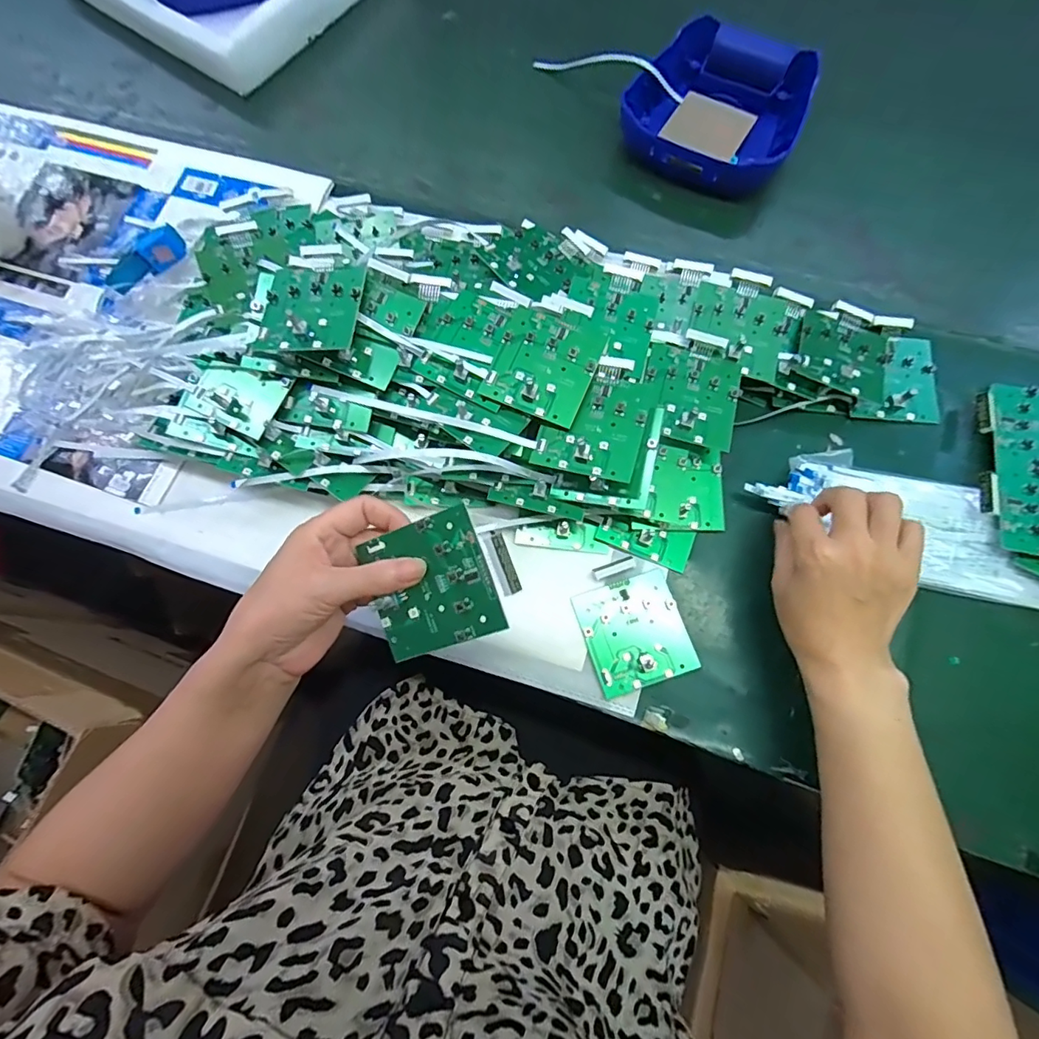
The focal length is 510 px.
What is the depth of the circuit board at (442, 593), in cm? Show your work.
Edge pixels: (409, 524), (454, 645)
True size ≈ 7.6 cm
Apparent size = sqrt((454 - 409)^2 + (645 - 524)^2) = 129 px
Distance from the camera = focal length * true size / apparent size = 510 * 7.6 / 129 = 30.0 cm
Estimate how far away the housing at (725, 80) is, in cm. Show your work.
Edge pixels: (630, 83), (797, 138)
True size ≈ 18.0 cm
Apparent size = sqrt((797 - 630)^2 + (138 - 83)^2) = 176 px
Distance from the camera = focal length * true size / apparent size = 510 * 18.0 / 176 = 52.2 cm
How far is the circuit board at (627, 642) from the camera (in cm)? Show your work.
Edge pixels: (616, 581), (653, 685)
True size ≈ 8.4 cm
Apparent size = sqrt((653 - 616)^2 + (685 - 581)^2) = 110 px
Distance from the camera = focal length * true size / apparent size = 510 * 8.4 / 110 = 38.9 cm
